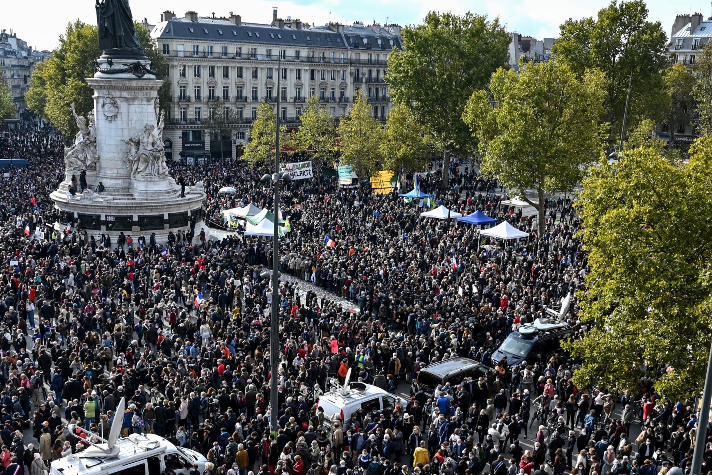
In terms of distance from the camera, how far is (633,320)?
18.3 metres

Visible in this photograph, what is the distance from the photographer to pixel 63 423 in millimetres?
18211

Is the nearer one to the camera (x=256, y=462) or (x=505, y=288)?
(x=256, y=462)

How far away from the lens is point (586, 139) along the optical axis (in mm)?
41249

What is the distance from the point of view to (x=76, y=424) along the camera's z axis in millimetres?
18557

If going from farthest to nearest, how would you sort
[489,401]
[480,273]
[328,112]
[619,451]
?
[328,112], [480,273], [489,401], [619,451]

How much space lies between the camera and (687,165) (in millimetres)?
20303

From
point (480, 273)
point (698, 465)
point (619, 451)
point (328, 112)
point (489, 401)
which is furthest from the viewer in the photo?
point (328, 112)

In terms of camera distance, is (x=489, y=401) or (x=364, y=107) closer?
(x=489, y=401)

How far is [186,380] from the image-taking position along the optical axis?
20.4 metres

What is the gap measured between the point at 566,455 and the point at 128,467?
10075 millimetres

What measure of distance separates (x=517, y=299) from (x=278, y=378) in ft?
39.9

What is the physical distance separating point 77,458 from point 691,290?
1397 cm

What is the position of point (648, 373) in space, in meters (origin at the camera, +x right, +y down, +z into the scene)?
(7.85, 3.65, 19.80)

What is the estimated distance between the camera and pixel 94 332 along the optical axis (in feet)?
79.0

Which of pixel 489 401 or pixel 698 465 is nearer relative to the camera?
pixel 698 465

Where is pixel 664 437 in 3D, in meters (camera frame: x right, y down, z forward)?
(7.89, 5.12, 18.85)

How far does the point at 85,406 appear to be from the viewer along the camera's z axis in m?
19.1

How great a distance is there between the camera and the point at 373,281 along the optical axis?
3055 centimetres

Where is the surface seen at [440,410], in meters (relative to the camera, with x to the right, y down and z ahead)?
(2.20, 4.51, 19.59)

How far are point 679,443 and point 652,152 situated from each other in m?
7.41

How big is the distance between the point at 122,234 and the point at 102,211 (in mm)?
1517

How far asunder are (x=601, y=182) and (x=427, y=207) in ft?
82.6
